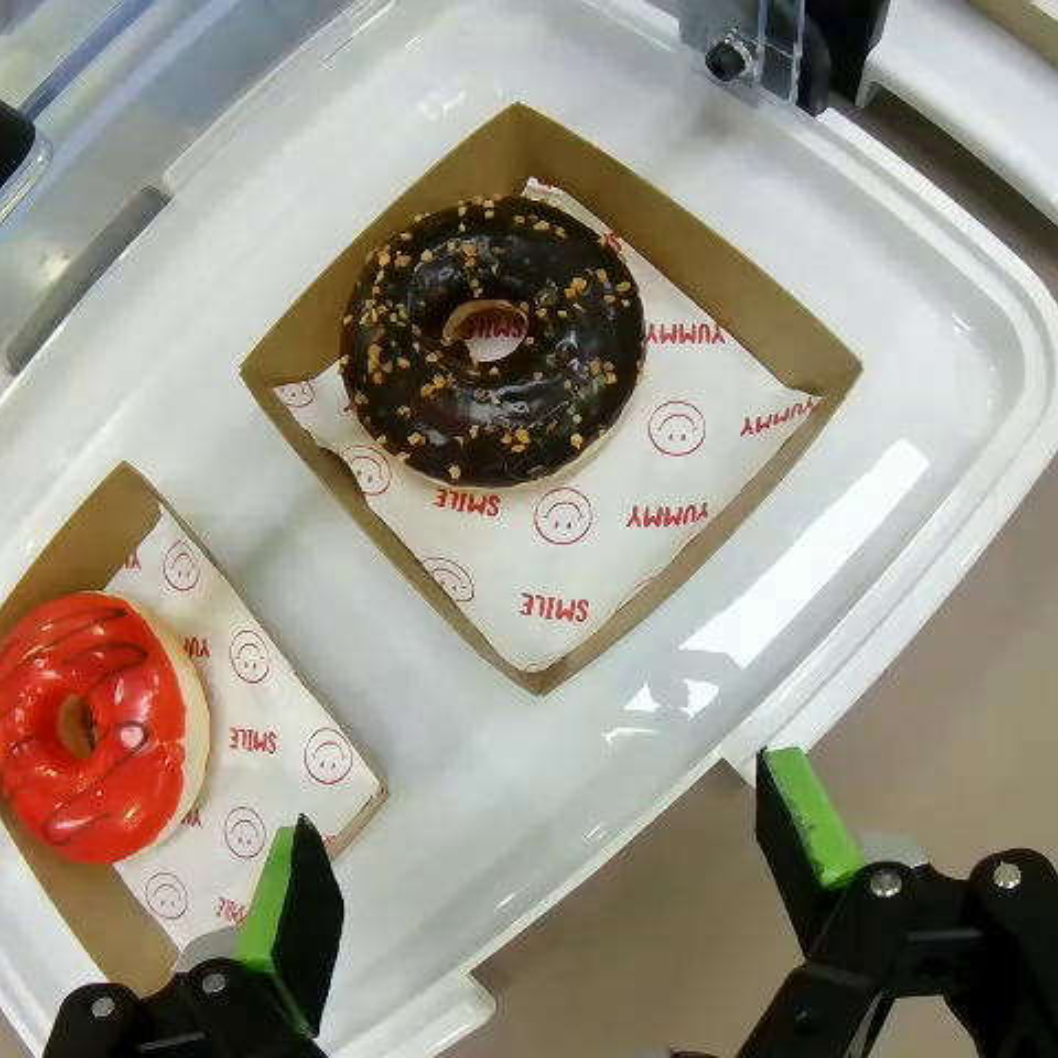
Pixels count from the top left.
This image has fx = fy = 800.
Input: If the arm reached for the image centre instead of the paper box at 117,516, which way would it be off from the paper box at 117,516, right or left?
1: right
2: left
Output: 1
Input: A point one quarter of the way from the red donut at 93,673 toward the chocolate donut at 505,419 lies on which side of the red donut at 93,673, left or right?
1: left
2: right
Output: 2
Input: Relative to the paper box at 117,516, is the camera's pointing error a leftward one?
1: no
2: yes
Output: 1
Input: Which side of the red donut at 93,673 is the midpoint between the chocolate donut at 505,419 and the red donut at 93,673, right or left?
1: left
2: right
Output: 2
